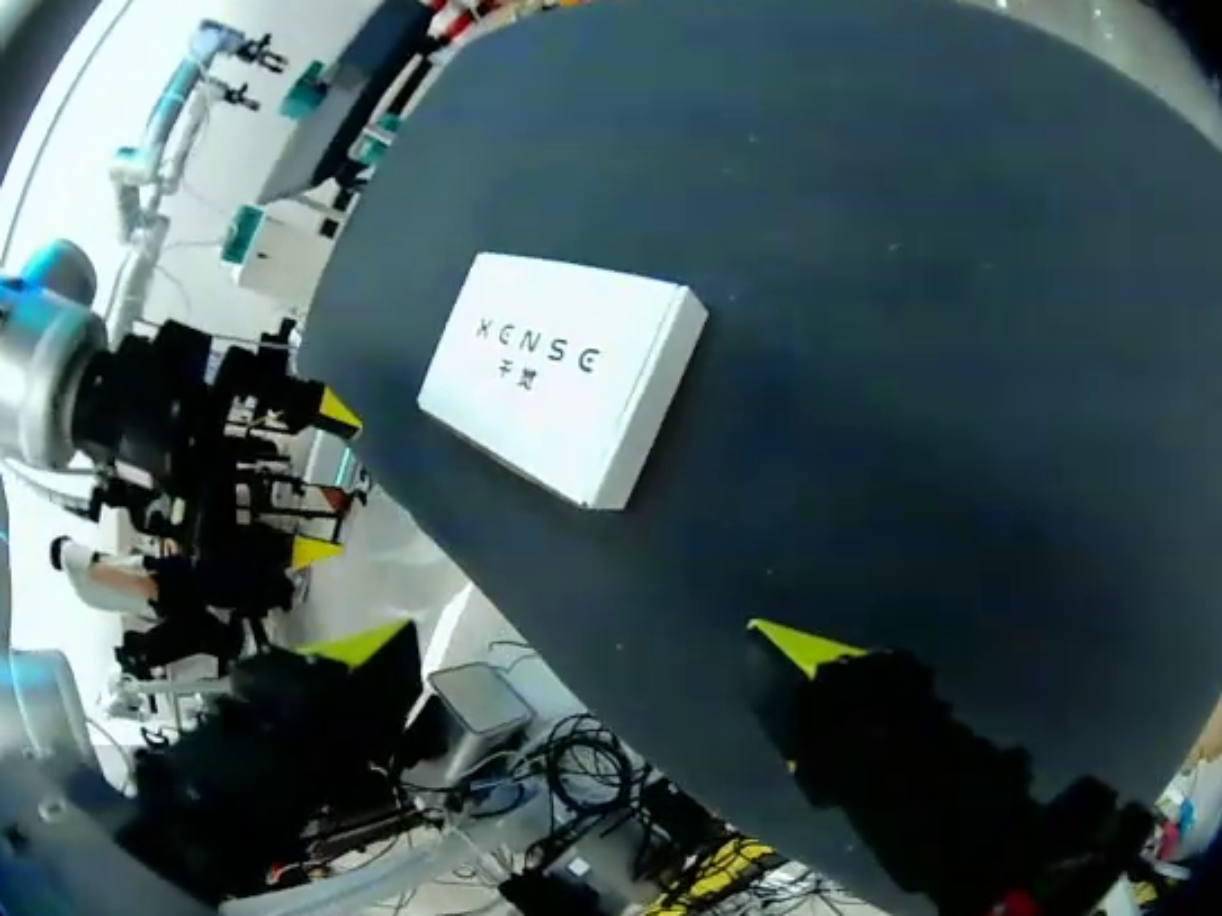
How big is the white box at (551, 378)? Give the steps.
True size ≈ 14.7 cm
Opposite edges: (513, 469), (598, 270)
Size in pixels = √((598 − 513)² + (469 − 270)²) = 216 px
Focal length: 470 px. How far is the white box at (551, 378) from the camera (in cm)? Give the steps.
Distance from the camera = focal length × true size ÷ size in pixels = 470 × 14.7 ÷ 216 = 32.0 cm
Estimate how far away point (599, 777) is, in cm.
92.5
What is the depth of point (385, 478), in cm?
47.6
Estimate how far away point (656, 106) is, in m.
0.342
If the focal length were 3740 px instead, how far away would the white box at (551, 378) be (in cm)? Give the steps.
Distance from the camera = focal length × true size ÷ size in pixels = 3740 × 14.7 ÷ 216 = 254.5 cm
